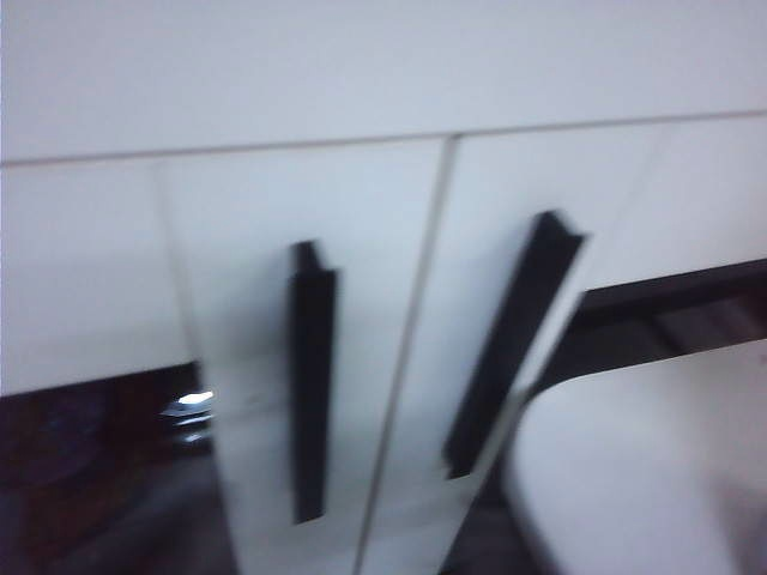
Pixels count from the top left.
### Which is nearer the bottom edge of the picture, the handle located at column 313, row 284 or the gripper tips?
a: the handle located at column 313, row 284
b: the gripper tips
b: the gripper tips

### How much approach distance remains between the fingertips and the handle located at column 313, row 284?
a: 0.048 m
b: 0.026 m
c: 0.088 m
a: 0.048 m

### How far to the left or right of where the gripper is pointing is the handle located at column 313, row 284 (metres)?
0.010 m to the left

